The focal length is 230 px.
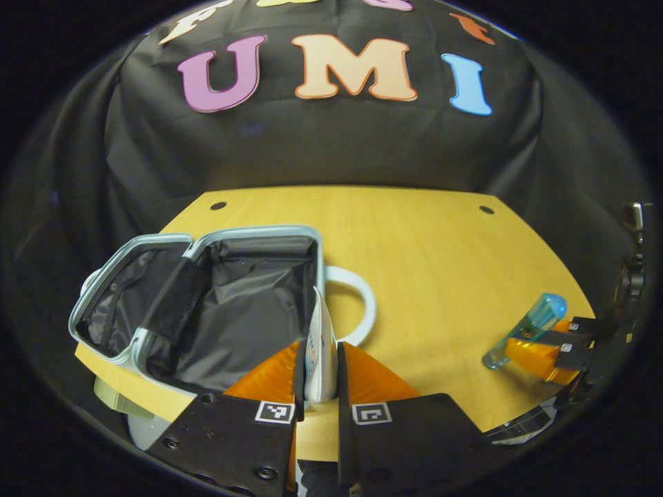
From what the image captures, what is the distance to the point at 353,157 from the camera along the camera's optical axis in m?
0.633

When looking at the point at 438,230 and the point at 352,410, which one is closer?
the point at 352,410

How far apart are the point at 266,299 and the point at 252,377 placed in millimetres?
246

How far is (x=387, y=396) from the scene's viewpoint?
73mm

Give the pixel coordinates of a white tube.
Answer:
(319,345)

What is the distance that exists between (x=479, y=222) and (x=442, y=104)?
43.6 centimetres

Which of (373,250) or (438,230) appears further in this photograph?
(438,230)

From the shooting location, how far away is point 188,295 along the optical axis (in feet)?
0.924

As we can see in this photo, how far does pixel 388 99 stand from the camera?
493mm

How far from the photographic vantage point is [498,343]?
24.7cm

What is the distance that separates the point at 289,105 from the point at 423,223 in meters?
0.532

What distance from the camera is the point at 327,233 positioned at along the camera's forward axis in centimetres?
49.7

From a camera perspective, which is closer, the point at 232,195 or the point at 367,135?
the point at 367,135

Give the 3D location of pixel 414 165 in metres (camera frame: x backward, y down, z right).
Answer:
(-0.644, -0.310, 0.272)

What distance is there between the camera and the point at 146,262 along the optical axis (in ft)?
1.175

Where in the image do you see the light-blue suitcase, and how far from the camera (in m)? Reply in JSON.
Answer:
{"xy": [231, 286], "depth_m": 0.339}

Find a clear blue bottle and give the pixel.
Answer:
(527, 328)

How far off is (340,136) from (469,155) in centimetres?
45.3

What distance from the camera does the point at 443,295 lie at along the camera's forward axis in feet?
1.120

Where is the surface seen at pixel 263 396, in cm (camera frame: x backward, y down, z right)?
(-7.0, 7.0, -2.8)

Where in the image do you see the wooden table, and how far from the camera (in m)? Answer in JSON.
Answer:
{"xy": [450, 269], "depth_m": 0.393}
